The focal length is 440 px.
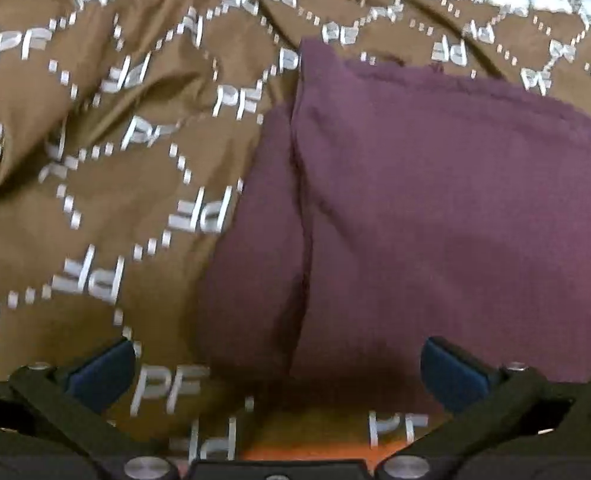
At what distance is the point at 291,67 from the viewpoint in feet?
1.08

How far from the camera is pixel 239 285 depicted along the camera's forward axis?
8.02 inches

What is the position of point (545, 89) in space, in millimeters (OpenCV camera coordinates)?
(228, -135, 342)

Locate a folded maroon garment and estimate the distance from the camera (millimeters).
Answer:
[479,211], 273 millimeters

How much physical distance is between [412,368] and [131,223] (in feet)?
0.54

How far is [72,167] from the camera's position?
22.3cm

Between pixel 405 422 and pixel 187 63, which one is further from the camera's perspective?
pixel 187 63

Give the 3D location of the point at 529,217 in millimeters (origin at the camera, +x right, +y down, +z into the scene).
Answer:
(162, -15, 278)

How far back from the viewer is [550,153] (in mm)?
313

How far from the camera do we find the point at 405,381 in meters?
0.20

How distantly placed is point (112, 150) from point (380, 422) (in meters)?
0.21

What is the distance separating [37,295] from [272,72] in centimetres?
23.3

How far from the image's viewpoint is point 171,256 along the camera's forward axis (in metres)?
0.23

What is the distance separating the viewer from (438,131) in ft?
1.00

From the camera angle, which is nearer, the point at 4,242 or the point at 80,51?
the point at 4,242

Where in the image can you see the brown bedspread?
(35, 193)

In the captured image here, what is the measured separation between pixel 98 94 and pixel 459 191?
239 mm

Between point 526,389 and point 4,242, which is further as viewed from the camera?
point 4,242

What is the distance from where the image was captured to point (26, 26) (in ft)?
0.63
